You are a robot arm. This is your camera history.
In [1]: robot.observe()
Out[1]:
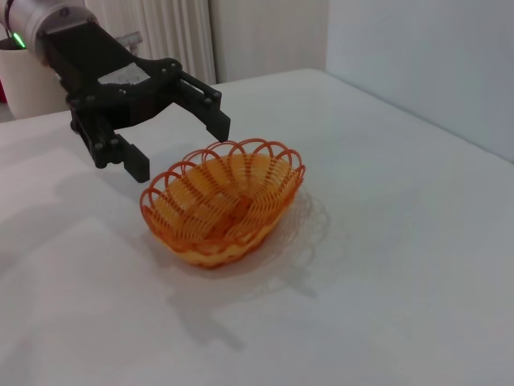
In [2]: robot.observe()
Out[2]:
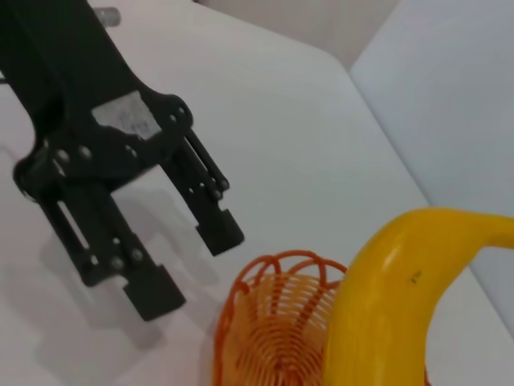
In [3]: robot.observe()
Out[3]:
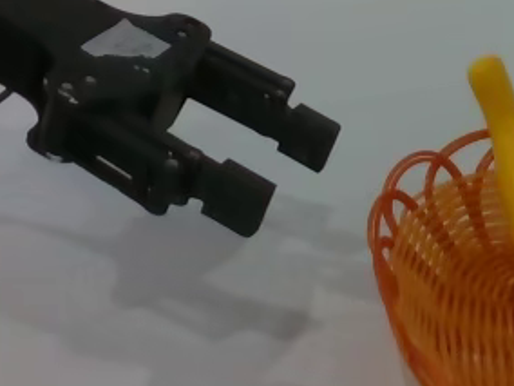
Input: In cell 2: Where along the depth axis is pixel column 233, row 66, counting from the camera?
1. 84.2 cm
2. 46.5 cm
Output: 2.
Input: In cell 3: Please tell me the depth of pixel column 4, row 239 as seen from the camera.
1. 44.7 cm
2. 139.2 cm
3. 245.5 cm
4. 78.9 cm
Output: 1.
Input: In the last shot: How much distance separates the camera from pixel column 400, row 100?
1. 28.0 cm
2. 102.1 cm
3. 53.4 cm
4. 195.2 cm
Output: 3.
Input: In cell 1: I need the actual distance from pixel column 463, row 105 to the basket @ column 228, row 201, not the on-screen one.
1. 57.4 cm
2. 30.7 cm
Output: 2.
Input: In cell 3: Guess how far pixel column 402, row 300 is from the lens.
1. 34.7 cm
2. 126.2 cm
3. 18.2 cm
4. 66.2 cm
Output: 1.
